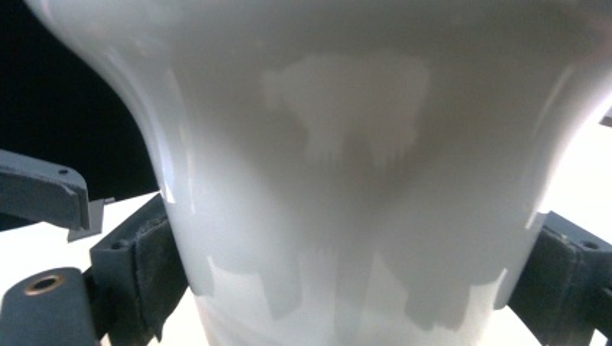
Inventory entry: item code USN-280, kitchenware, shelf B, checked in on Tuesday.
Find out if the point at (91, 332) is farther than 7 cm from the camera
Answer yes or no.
no

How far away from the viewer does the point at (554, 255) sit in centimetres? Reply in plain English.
The depth is 6.6 cm.

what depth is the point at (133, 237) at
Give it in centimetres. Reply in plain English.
Looks like 6.5 cm.

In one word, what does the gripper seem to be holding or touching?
Cup

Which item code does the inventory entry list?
The code is USN-280.

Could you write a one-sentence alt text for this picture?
A close-up of a glossy, pale object between the dark jaws of a gripper.

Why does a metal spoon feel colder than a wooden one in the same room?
Metal conducts heat away from your hand faster than wood does, so it feels colder.

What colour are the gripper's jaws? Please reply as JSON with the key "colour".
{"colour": "black"}

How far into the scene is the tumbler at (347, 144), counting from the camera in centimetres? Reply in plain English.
4.4 cm.

